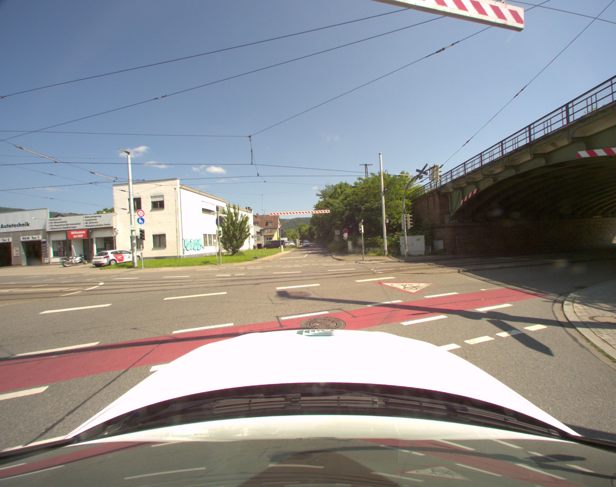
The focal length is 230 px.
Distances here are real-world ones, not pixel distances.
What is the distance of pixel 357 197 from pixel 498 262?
56.9ft

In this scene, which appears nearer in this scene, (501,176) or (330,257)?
(501,176)

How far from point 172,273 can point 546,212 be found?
33133 millimetres

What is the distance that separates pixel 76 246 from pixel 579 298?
4094 cm

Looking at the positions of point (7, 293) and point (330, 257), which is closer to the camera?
point (7, 293)

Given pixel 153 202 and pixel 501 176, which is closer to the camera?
pixel 501 176

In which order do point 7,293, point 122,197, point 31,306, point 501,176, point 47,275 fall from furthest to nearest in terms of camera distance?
point 122,197 → point 47,275 → point 501,176 → point 7,293 → point 31,306

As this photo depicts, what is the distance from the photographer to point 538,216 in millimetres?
22990

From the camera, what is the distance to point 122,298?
7223mm

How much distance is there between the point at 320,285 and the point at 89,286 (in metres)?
10.6

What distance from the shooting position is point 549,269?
9710mm

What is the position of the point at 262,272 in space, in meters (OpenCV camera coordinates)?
(-2.69, 1.64, 12.44)

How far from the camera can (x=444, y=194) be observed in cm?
2049

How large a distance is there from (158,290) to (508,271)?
1385cm

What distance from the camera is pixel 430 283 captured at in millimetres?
7750

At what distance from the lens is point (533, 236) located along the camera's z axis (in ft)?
72.4

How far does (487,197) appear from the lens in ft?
58.2

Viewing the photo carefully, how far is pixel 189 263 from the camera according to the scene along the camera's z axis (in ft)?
64.0

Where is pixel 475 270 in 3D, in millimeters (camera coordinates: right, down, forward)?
(7112, 1215, 10018)

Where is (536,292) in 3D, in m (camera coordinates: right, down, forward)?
(6.18, 1.37, 6.35)

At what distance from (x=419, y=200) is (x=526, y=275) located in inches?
664

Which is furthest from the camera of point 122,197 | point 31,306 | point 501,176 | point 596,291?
point 122,197

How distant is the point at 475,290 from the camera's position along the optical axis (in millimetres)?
6638
